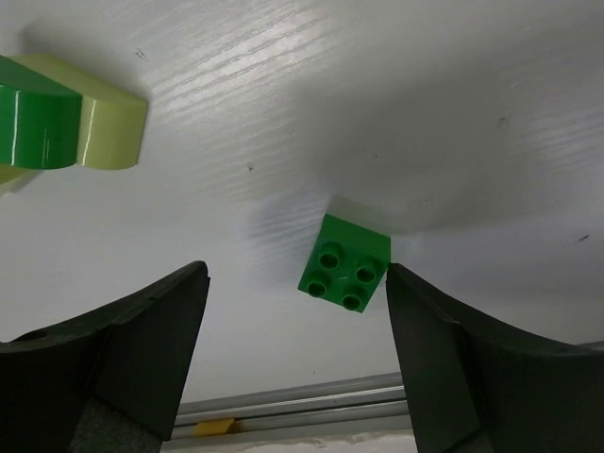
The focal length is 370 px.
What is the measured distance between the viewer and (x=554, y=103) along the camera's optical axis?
129 millimetres

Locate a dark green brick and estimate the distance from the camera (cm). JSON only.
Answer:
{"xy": [344, 275], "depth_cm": 15.6}

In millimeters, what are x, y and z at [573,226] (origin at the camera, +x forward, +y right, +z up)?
(148, 106, -1)

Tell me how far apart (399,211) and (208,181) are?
0.087 meters

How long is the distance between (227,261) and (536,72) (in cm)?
15.3

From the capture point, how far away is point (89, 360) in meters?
0.071

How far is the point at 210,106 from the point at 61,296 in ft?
0.539

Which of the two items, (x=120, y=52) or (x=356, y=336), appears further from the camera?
(x=356, y=336)

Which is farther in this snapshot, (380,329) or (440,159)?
(380,329)

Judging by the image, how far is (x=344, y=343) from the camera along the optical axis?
20.2cm

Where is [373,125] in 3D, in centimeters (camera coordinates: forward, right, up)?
(14.3, 2.4, 3.8)

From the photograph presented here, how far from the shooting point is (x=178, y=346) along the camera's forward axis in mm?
117

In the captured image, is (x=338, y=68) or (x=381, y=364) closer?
(x=338, y=68)

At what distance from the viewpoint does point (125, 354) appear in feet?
0.277

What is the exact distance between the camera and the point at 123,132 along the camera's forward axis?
6.07 inches

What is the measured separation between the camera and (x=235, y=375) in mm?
232

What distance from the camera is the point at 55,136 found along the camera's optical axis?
0.139 metres

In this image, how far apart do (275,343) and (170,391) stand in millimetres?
106
